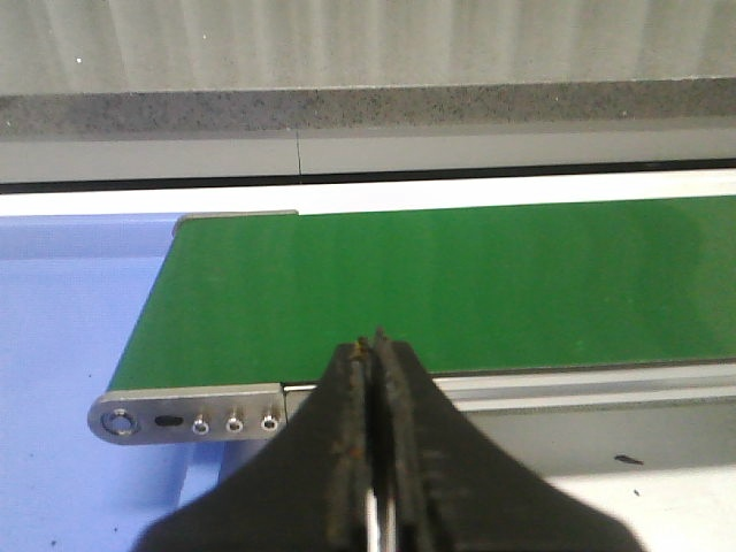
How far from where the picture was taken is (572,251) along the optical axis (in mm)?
327

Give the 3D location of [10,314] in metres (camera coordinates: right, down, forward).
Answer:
(-0.246, 0.044, 0.390)

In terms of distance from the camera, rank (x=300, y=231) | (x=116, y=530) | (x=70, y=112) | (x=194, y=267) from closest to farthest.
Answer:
(x=116, y=530), (x=194, y=267), (x=300, y=231), (x=70, y=112)

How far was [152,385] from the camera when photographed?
0.24 m

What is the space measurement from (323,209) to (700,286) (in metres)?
0.31

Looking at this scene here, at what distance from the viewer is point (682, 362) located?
254 mm

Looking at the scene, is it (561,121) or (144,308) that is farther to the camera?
(561,121)

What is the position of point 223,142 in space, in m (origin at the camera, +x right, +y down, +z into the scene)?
(-0.139, -0.104, 0.543)

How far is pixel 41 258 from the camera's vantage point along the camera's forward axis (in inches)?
17.49

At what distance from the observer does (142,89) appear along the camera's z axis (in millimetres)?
508

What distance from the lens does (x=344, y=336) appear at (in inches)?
10.58

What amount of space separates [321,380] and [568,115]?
0.51 metres

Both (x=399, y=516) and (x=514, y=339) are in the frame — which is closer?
(x=399, y=516)

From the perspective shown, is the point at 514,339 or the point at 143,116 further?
the point at 143,116

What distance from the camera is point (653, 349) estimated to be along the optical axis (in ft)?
0.85

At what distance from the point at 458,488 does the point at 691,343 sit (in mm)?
240

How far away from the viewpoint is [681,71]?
0.53 metres

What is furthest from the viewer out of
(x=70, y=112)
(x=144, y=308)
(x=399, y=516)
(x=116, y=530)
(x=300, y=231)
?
(x=70, y=112)

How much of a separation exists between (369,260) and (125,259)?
0.742ft

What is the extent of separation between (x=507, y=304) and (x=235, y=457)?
0.15 meters

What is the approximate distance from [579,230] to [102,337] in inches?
12.17

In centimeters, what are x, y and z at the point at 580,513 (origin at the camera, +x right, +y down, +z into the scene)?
(2.3, 2.9, 6.2)

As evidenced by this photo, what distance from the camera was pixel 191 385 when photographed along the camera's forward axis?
243mm
